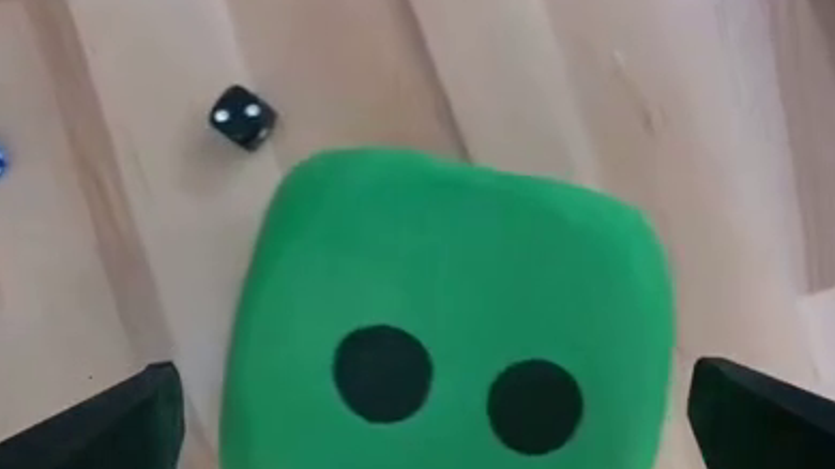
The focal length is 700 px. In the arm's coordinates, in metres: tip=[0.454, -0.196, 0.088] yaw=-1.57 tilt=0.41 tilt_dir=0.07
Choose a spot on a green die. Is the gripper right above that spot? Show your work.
Green die: pixel (448, 365)
Where the gripper would land: (454, 395)
Error right in the image ≈ -0.001 m
Error up in the image ≈ 0.006 m
Image right, in the arm's axes = (cos(yaw), sin(yaw)) = (cos(-1.57), sin(-1.57)) = (0.001, -1.000)
Image up, in the arm's axes = (-sin(yaw), cos(yaw)) = (1.000, 0.001)
Move = error right × image right + error up × image up = -0.001 × (0.001, -1.000) + 0.006 × (1.000, 0.001) = (0.006, 0.001) m
Target = tip + move = (0.454, -0.196) + (0.006, 0.001) = (0.460, -0.195) m
Length of the move = √(0.006² + 0.001²) = 0.006 m
Lined up (within 0.02 m)? 0.006 < 0.02, so yes
